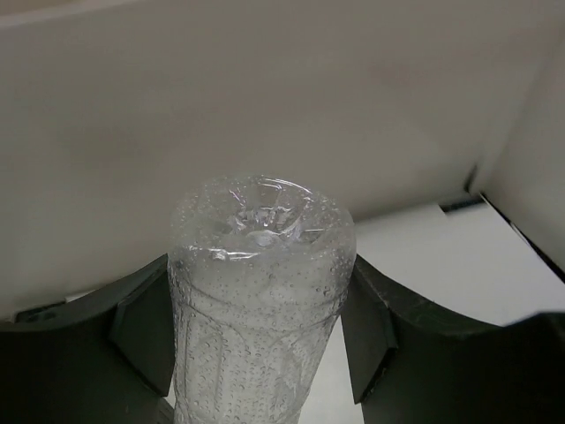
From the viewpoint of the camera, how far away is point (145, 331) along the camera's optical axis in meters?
0.097

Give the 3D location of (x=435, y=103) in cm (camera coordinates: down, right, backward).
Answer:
(-20.4, 29.2, -62.8)

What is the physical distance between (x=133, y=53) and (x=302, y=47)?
0.223 m

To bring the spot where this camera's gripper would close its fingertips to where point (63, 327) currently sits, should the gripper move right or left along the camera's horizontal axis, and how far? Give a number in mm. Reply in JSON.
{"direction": "left", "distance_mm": 33}

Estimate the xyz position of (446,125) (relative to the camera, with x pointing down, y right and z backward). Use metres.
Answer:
(-0.176, 0.336, -0.679)

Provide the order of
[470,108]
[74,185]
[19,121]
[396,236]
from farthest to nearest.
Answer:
1. [396,236]
2. [470,108]
3. [74,185]
4. [19,121]

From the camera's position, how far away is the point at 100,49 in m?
0.415

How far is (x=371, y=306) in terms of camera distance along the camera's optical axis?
90mm

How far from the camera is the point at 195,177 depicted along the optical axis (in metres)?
0.600

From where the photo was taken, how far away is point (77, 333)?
0.065 meters

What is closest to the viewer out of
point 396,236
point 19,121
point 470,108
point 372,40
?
point 19,121

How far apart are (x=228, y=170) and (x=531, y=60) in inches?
22.77

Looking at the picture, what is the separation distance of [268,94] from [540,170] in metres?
0.594

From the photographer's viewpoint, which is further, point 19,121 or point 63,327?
point 19,121

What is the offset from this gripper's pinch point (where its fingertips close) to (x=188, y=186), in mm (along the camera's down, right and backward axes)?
(-67, -148, -461)

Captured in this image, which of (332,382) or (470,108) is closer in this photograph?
(332,382)

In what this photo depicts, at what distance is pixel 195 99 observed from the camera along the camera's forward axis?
1.619 ft

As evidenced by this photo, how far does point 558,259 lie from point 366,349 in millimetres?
836

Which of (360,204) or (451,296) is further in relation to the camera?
(360,204)

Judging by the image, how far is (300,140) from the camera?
60.4 cm

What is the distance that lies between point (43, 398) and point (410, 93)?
0.647m

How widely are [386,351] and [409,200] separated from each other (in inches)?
32.21

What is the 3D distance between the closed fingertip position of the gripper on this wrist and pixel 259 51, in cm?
40.2

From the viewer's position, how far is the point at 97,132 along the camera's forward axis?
48.8 centimetres

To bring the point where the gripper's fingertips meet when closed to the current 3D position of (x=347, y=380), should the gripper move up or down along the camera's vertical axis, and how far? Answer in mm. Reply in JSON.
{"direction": "down", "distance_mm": 265}

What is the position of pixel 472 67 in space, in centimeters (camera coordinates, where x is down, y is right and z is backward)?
(-25.4, 33.9, -59.0)

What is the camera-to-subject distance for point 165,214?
0.643 meters
